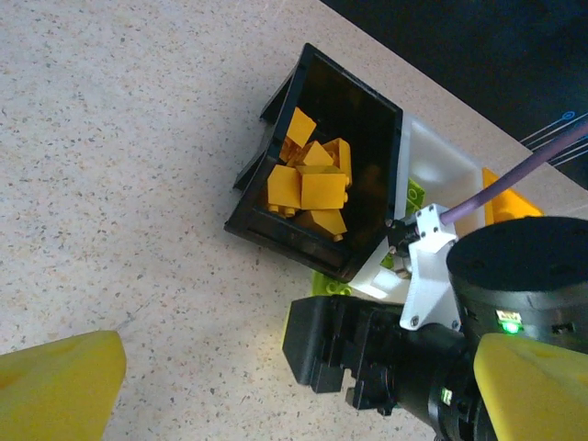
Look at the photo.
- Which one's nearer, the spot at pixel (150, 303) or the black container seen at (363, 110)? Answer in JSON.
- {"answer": "spot at pixel (150, 303)"}
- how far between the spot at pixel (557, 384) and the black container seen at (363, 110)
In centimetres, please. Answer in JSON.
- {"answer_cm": 32.9}
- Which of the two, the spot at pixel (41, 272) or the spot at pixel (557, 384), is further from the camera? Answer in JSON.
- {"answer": "spot at pixel (41, 272)"}
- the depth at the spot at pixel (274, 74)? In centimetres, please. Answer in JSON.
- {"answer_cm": 40.2}
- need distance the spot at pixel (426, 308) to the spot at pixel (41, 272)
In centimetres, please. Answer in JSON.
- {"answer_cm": 24.3}
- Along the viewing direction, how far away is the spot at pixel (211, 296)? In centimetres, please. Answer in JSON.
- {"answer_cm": 27.8}
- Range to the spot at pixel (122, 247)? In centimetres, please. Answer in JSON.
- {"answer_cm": 25.8}
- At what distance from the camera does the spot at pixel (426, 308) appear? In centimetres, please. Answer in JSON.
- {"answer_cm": 21.2}
